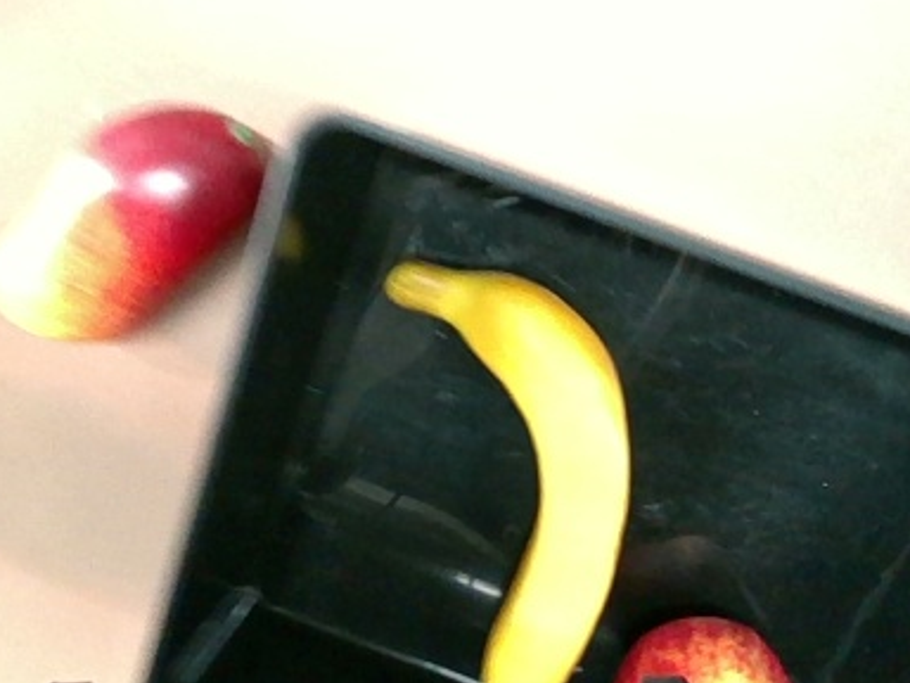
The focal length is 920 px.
Q: After exchanging the two side halves of this picture, would the left half contain the red-and-yellow mango at 117,216?
[A] yes [B] no
A: B
Q: After trading the spots of the curved yellow banana at 560,484 and the red-and-yellow mango at 117,216, which way would the curved yellow banana at 560,484 have moved in the picture, left or right?
[A] left [B] right
A: A
Q: Taking image rows numbered from the top, is the row of the curved yellow banana at 560,484 minus the row of the red-and-yellow mango at 117,216 negative or positive?
[A] positive [B] negative
A: A
